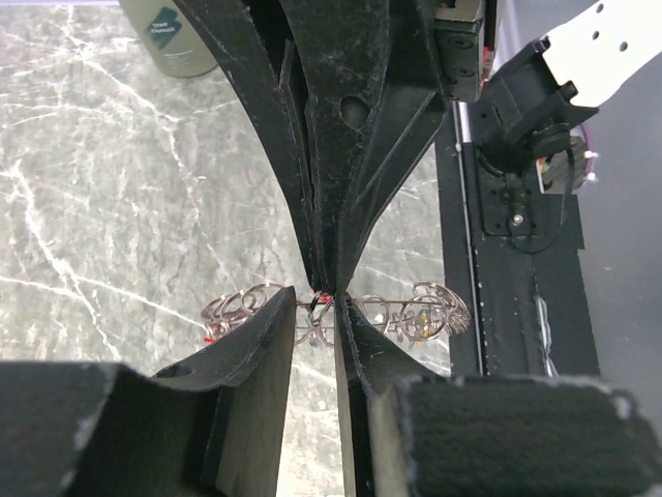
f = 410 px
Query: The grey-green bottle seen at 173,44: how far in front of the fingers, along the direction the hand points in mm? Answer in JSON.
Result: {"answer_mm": 389}
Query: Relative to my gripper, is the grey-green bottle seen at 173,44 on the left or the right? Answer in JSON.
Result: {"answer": "left"}
